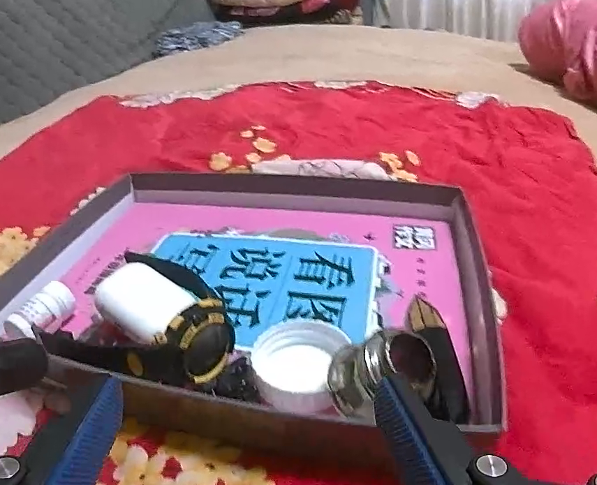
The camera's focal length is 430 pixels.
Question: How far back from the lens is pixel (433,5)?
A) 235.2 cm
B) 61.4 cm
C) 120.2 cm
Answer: A

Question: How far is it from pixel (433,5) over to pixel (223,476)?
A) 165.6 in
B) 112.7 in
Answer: B

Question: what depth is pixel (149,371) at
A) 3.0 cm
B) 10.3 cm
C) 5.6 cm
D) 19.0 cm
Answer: D

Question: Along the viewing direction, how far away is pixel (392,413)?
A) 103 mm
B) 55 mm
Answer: A

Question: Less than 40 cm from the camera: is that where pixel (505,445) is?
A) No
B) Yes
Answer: B

